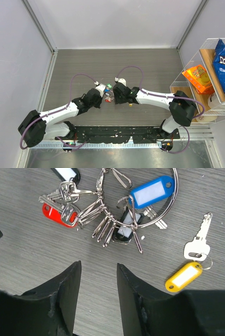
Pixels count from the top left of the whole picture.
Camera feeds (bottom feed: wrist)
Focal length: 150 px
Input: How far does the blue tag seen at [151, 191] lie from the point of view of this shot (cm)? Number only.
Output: 15.6
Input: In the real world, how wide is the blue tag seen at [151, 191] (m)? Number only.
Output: 0.022
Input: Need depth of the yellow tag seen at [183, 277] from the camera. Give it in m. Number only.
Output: 0.178
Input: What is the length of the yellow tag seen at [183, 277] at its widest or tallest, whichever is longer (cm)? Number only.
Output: 4.8
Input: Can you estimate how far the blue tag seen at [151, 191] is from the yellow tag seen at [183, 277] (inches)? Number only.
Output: 4.2
